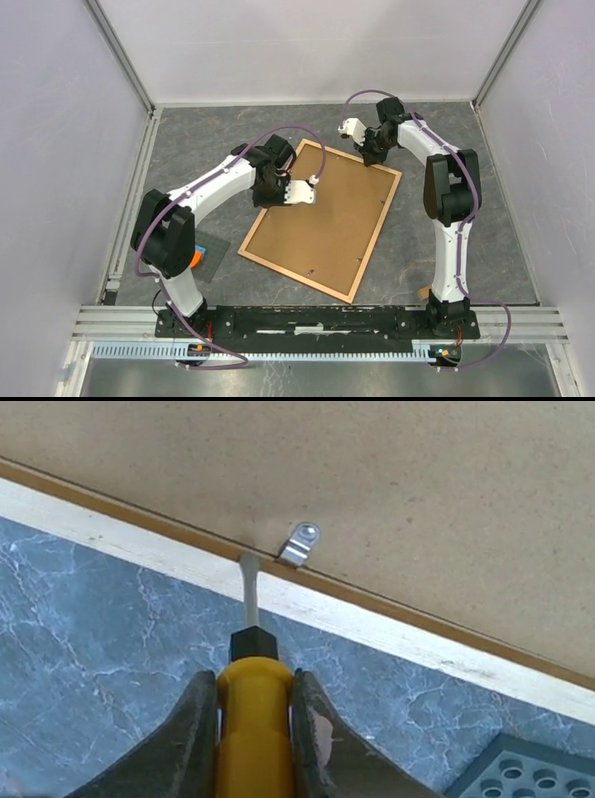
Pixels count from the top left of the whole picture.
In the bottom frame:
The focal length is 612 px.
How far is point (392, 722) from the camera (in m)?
0.264
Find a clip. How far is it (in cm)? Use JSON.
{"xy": [302, 541], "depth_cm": 19.8}
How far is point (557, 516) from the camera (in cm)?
18.1
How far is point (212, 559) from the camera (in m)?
0.197
